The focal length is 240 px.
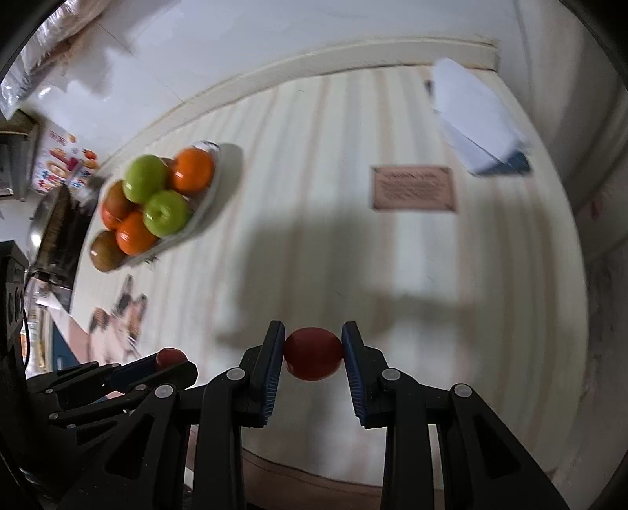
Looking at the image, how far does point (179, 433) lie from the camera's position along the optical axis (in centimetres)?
5.3

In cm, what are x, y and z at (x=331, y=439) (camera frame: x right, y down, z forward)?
(1.4, 13.2, 15.0)

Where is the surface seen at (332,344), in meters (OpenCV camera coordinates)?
(0.009, 0.035, 0.107)

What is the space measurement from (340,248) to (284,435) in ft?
0.53

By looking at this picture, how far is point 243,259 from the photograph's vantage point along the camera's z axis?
0.739 ft

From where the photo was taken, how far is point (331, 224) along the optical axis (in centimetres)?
20.3

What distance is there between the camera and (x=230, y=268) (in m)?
0.23

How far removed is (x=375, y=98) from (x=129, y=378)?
1.128 feet

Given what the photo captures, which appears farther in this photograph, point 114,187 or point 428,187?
point 114,187

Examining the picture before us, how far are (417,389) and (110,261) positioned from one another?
37.4 centimetres

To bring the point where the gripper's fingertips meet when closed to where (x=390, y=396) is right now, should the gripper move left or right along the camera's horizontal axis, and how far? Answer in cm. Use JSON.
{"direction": "right", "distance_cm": 2.4}

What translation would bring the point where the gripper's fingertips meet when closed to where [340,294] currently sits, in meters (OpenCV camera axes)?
(0.020, -0.015, 0.054)

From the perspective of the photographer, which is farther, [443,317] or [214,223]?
[214,223]

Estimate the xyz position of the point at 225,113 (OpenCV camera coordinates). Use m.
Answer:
(-0.152, -0.266, 0.339)

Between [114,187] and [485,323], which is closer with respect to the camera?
[485,323]

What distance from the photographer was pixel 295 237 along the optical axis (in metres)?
0.21

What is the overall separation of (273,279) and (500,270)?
7.37 inches

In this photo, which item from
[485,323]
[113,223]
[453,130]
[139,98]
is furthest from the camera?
[139,98]

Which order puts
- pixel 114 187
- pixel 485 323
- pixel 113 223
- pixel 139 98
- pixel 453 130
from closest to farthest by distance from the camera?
pixel 485 323 < pixel 453 130 < pixel 114 187 < pixel 113 223 < pixel 139 98

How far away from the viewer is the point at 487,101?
5.43 inches

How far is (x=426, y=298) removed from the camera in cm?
15.9

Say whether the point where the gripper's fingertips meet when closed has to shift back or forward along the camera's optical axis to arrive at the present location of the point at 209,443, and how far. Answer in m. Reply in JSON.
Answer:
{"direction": "back", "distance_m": 0.085}

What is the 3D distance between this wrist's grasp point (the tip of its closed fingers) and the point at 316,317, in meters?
0.06

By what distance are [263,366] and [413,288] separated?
125mm

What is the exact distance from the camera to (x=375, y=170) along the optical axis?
204 millimetres

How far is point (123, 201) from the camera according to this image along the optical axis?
9.18 inches

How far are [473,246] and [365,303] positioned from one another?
0.10 meters
